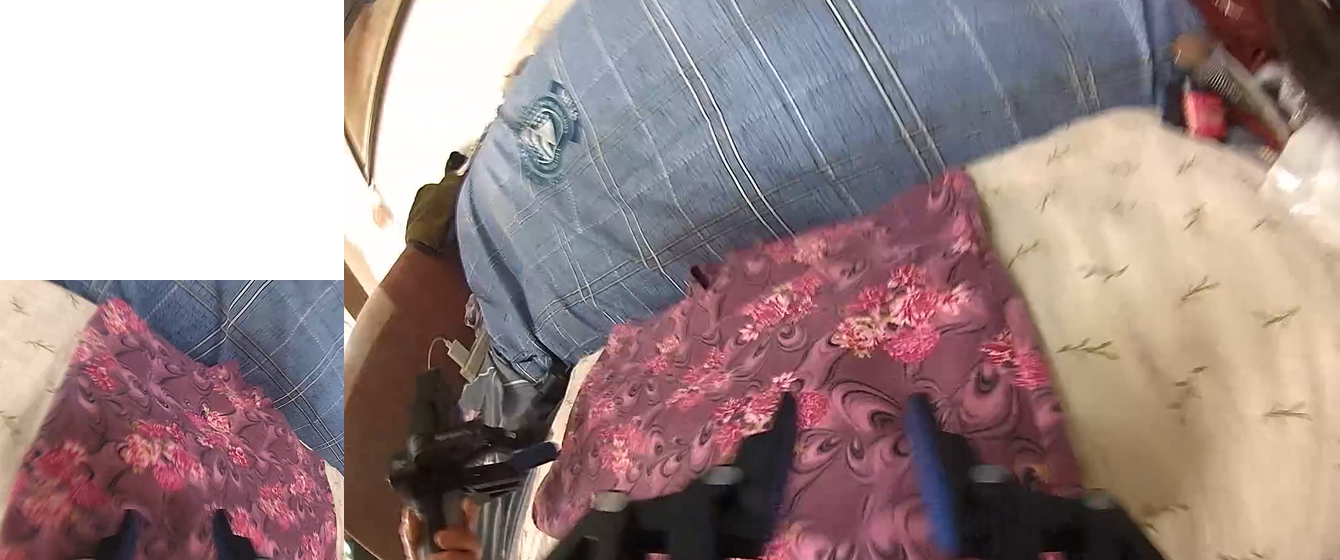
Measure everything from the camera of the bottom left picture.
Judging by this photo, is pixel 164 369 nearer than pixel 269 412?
Yes

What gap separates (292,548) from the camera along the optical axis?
0.769 ft

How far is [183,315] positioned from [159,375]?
0.311 feet

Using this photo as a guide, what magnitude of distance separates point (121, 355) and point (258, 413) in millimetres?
195

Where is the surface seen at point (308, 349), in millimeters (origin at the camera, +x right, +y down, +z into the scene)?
(190, -104, 314)

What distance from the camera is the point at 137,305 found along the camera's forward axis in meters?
0.27

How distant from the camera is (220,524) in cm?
11.0

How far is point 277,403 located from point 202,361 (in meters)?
0.14

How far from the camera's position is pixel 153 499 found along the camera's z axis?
6.67 inches

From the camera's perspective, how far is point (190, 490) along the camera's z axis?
0.19 metres

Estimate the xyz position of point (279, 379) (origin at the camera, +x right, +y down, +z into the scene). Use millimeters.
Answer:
(156, -62, 347)

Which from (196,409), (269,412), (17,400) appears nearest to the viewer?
(17,400)

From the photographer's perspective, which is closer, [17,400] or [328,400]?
[17,400]

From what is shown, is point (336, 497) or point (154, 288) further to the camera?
point (336, 497)

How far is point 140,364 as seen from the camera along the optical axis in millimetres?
229

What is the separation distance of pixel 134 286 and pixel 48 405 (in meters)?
0.17

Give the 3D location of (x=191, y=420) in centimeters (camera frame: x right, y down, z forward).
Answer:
(1.8, 0.1, 23.2)

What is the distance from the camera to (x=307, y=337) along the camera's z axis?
0.990 feet

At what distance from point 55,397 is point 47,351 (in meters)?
0.04

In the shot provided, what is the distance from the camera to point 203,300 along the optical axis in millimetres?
272

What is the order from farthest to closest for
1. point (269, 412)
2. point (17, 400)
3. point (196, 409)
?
point (269, 412), point (196, 409), point (17, 400)

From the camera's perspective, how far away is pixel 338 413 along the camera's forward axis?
38.2 centimetres

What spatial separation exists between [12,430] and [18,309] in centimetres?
11.9
